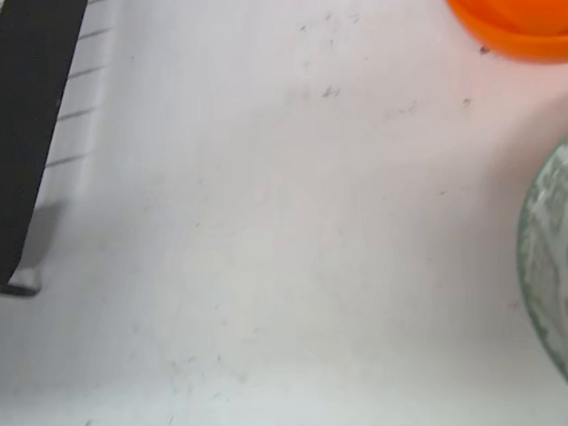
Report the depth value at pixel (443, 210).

About 0.224 meters

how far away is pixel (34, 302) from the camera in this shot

About 0.329 meters

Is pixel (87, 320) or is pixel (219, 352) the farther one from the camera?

Pixel (87, 320)

